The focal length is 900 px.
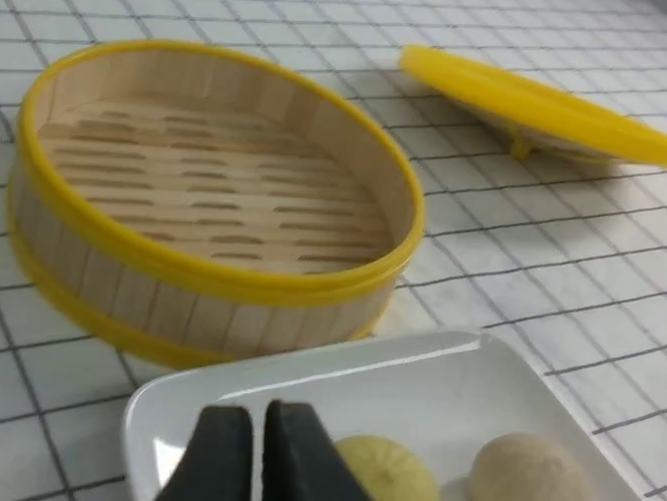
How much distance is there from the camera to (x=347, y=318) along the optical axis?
45.6 centimetres

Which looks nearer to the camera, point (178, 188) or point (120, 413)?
point (120, 413)

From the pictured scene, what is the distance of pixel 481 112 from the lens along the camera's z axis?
25.87 inches

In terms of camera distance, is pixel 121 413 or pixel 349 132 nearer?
pixel 121 413

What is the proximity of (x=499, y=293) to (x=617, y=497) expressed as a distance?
16.9cm

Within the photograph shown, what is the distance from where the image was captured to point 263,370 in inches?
16.91

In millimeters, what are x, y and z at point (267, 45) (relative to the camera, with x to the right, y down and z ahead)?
(-55, -173, 755)

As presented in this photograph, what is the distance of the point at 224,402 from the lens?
1.344 ft

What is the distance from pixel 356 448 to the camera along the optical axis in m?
0.376

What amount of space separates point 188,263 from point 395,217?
149 millimetres

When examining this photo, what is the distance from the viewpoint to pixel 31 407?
0.386 meters

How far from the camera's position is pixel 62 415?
0.389 meters

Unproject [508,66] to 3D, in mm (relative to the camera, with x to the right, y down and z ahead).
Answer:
(168, -179, 899)

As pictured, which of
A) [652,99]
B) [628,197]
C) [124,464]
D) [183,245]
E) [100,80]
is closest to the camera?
[124,464]

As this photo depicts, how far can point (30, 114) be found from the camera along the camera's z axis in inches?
16.81

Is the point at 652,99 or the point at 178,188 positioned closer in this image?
the point at 178,188

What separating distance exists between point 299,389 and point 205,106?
212mm

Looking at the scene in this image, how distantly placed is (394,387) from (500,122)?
261 mm

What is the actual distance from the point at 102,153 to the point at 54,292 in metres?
0.102

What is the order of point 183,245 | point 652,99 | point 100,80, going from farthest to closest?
point 652,99 > point 100,80 > point 183,245

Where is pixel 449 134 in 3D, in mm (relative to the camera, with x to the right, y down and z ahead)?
(93, -94, 744)

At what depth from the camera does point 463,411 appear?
47.4 cm

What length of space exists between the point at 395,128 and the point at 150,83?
0.231 meters
